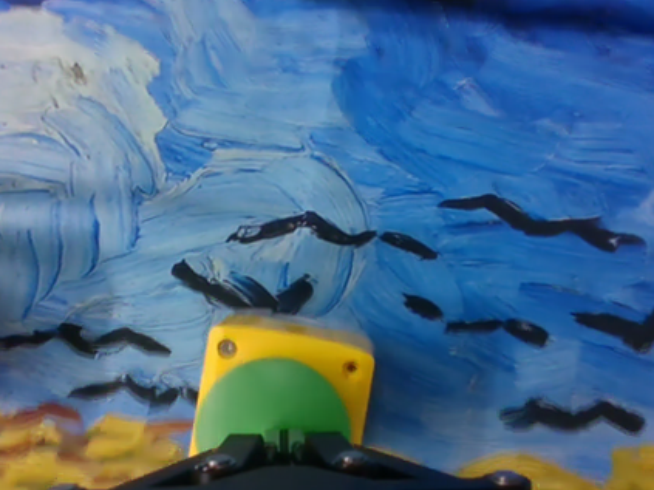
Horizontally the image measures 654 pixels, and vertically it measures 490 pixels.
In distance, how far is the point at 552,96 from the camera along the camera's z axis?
1.114 ft

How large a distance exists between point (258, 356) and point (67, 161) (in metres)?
0.148

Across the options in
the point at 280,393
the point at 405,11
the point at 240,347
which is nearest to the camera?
the point at 280,393

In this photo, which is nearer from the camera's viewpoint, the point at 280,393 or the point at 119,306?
the point at 280,393

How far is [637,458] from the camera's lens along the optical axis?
0.351m

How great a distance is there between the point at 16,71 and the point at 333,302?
195 millimetres

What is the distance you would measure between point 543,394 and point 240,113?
204 millimetres

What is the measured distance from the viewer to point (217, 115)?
0.342 m

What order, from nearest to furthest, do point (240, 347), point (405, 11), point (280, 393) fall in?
point (280, 393) < point (240, 347) < point (405, 11)

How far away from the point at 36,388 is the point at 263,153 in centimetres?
16.8

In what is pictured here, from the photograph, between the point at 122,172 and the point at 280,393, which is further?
the point at 122,172

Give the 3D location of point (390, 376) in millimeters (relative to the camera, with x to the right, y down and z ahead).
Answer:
(32, 66, 350)

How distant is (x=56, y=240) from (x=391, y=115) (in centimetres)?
17.8

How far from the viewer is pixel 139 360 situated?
351 millimetres

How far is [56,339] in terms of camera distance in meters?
0.351

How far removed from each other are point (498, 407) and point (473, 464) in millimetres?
32

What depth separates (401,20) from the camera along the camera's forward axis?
338mm

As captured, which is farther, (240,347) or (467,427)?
(467,427)

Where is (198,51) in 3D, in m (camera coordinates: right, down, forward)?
(-0.063, -0.095, 0.341)

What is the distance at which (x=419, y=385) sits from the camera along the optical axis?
35.0cm

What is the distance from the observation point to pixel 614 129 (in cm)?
34.0

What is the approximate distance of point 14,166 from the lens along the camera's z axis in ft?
1.133

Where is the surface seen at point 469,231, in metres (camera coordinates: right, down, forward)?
(0.069, -0.007, 0.344)
